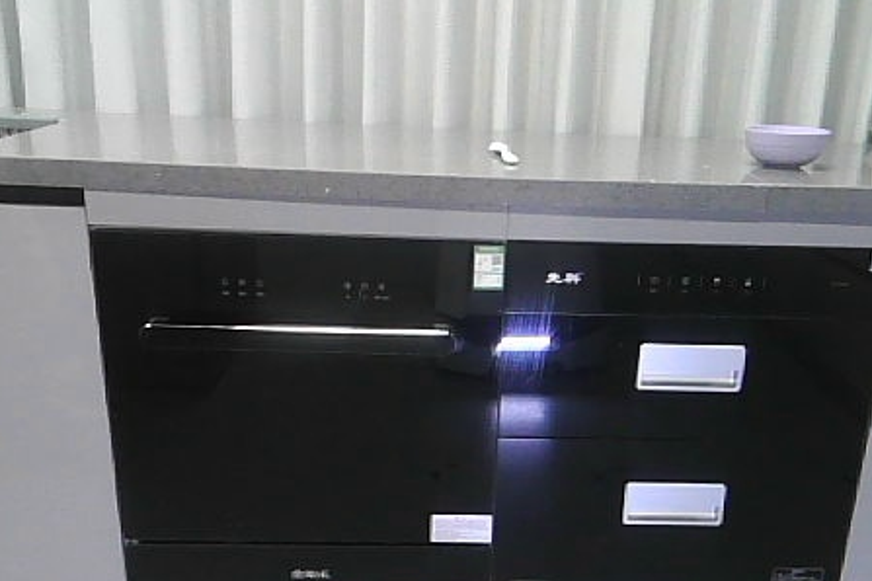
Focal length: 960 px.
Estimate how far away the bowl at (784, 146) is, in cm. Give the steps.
Physical size ≈ 11.6 cm
Edges: (748, 146), (826, 146)
Size in pixels = 826 - 748 = 78 px
Depth = focal length · physical size / size in pixels = 960 · 11.6 / 78 = 142.8 cm
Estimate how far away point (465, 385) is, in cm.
145.9
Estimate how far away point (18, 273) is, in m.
1.356
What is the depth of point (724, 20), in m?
1.894
